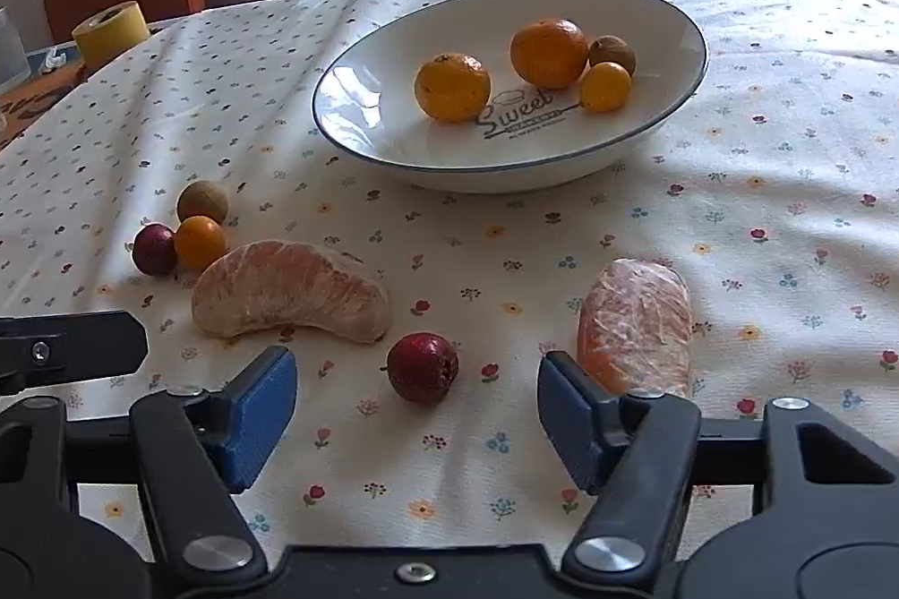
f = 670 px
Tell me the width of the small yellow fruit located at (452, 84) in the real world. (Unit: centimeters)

4.1 centimeters.

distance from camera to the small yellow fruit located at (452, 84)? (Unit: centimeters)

34.5 centimeters.

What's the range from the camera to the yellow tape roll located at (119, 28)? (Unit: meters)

0.636 meters.

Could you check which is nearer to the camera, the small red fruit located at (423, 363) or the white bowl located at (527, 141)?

The small red fruit.

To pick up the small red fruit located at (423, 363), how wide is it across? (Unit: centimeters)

2.4 centimeters.

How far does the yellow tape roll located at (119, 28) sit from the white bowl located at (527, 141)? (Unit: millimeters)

497 millimeters.

